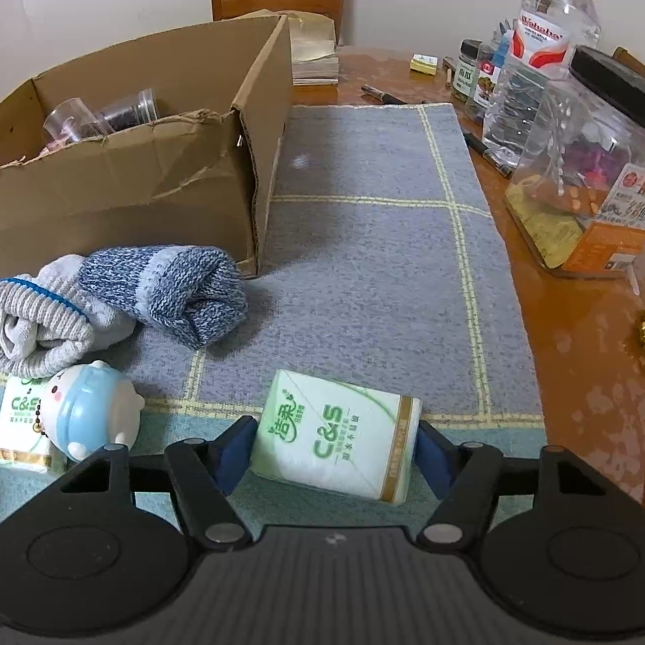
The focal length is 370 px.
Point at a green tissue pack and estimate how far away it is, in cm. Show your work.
Location: (329, 435)
Edge pixels: (260, 421), (413, 452)
Apparent size = sqrt((413 - 260)^2 + (452 - 421)^2) = 156 px
Physical size: about 5.2 cm
Distance = focal length * physical size / apparent size = 370 * 5.2 / 156 = 12.3 cm
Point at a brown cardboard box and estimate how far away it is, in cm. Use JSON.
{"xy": [189, 177], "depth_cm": 12.9}
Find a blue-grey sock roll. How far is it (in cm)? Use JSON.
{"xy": [186, 292], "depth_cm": 13.6}
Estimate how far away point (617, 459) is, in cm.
14.8
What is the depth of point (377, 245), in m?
0.208
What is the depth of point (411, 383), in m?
0.165
